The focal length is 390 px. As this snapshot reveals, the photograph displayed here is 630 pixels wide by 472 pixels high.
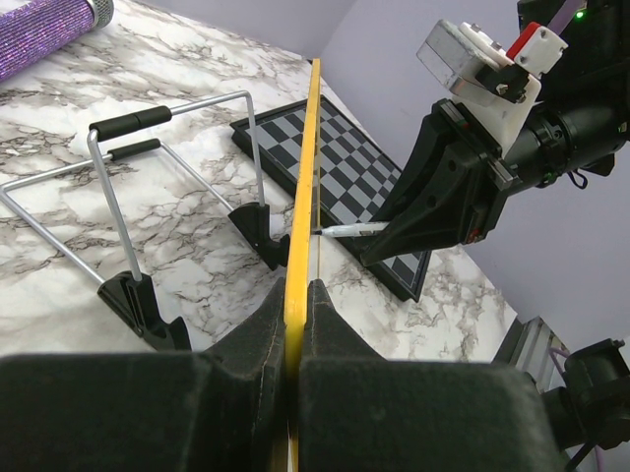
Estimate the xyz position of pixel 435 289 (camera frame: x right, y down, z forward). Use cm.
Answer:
(17.5, 7.3, 57.1)

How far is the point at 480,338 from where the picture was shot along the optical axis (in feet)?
1.847

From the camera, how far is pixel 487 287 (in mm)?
696

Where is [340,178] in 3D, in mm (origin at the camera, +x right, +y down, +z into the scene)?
(32, -89, 552)

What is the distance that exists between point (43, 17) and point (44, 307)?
282 millimetres

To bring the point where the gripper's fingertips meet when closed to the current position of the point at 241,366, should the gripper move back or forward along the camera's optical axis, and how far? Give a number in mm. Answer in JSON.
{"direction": "back", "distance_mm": 77}

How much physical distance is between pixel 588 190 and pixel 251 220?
1.958 feet

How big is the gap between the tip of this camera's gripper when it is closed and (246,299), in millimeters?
204

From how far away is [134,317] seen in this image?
256mm

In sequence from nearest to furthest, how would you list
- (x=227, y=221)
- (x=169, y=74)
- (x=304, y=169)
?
(x=304, y=169) → (x=227, y=221) → (x=169, y=74)

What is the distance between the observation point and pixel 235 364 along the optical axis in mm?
73

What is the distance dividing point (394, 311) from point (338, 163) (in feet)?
0.777

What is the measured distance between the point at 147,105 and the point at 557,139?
39.6 cm

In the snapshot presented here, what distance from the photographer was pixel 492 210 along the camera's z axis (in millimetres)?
269

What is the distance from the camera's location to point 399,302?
49.0 cm

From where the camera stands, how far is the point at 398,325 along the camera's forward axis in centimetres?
45.7

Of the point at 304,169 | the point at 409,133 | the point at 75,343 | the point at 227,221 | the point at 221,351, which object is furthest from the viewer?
the point at 409,133

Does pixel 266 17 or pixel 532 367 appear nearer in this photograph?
pixel 532 367

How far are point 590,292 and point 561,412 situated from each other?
0.331 m

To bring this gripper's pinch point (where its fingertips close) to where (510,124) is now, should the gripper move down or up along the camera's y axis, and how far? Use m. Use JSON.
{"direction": "up", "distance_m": 0.087}

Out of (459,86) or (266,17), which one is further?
(266,17)

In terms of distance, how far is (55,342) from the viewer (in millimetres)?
231

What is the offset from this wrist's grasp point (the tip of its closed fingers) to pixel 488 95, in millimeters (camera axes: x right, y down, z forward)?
(103, -100, 66)

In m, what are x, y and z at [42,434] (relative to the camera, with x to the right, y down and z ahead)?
(-0.022, 0.016, 0.031)

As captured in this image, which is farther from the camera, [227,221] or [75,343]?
[227,221]

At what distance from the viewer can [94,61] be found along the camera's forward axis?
0.415 metres

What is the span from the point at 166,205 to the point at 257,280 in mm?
108
